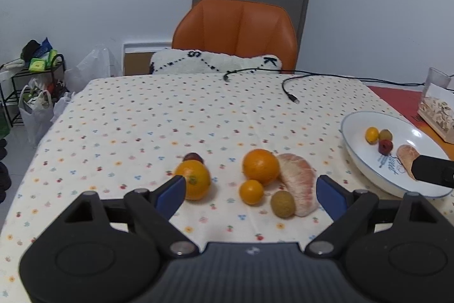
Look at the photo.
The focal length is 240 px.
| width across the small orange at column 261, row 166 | 4.1 cm |
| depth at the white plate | 23.3 cm |
